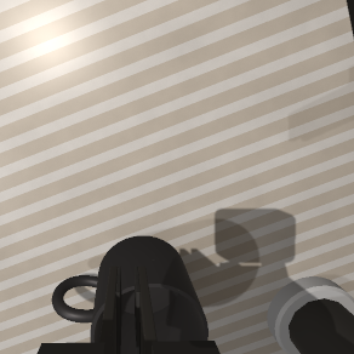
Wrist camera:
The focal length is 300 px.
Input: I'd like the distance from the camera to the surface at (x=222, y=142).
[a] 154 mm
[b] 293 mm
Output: b
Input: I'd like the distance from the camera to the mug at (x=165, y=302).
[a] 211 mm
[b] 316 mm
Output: b
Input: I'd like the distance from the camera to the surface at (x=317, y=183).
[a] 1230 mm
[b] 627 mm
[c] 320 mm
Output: c
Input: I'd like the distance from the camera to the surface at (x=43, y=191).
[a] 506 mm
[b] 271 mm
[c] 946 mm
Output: b
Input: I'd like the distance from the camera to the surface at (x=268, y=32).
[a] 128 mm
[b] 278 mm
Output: b
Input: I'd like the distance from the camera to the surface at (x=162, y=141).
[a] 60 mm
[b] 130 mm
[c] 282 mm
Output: c
